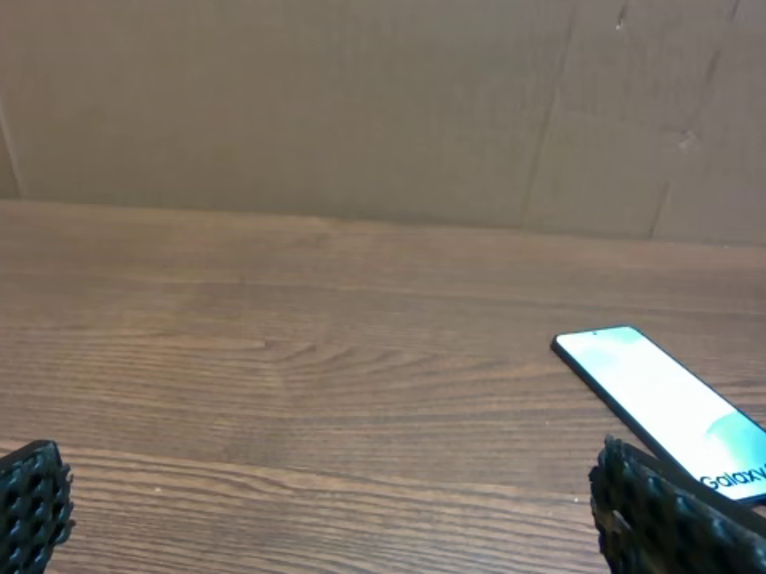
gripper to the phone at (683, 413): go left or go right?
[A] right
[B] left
[A] right
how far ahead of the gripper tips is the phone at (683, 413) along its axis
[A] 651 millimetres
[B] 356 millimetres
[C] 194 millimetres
[C] 194 millimetres
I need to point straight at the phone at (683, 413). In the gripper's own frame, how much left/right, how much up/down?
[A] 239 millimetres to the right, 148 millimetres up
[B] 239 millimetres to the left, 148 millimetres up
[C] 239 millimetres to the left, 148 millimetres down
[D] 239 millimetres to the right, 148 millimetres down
[D] 239 millimetres to the right, 148 millimetres down
